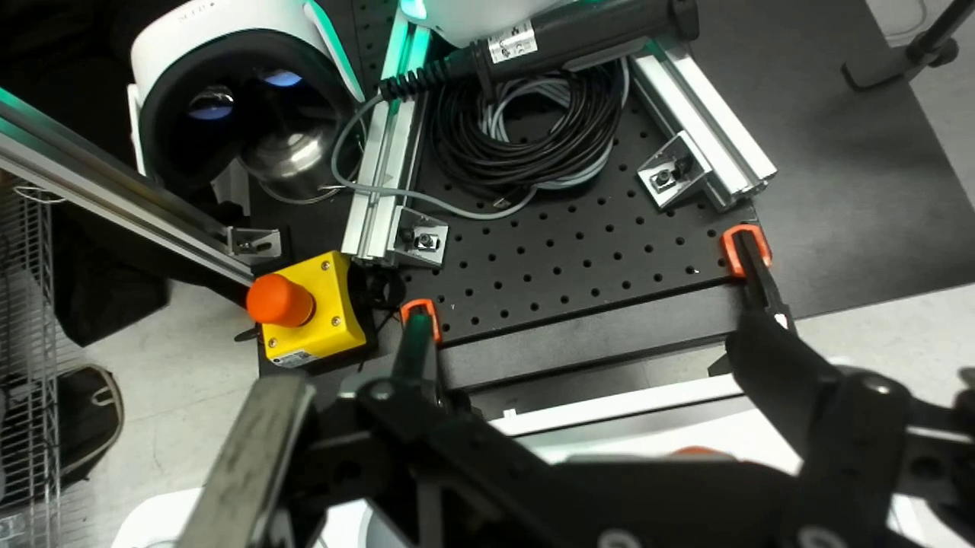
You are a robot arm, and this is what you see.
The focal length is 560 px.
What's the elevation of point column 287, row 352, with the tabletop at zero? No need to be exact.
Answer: 2 inches
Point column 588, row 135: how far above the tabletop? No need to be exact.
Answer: 2 inches
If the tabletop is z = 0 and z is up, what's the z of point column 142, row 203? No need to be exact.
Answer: 6 inches
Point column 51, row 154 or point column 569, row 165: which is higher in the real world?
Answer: point column 51, row 154
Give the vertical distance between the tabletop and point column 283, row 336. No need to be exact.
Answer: 2 inches
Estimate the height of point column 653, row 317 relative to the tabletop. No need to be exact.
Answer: 0 inches
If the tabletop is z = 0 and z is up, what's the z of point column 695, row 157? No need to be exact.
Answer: 2 inches
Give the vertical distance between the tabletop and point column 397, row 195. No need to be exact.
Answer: 2 inches
